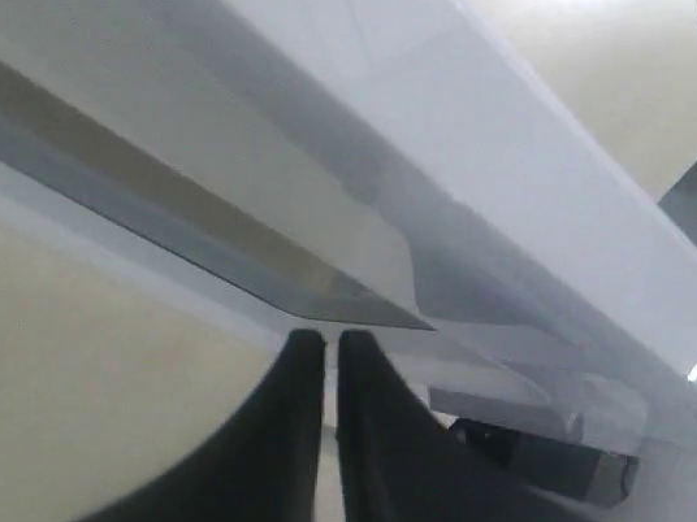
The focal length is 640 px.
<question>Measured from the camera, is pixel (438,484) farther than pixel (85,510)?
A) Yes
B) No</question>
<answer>B</answer>
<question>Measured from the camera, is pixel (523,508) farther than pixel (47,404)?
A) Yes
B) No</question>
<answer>B</answer>
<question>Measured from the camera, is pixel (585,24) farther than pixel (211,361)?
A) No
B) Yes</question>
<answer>B</answer>
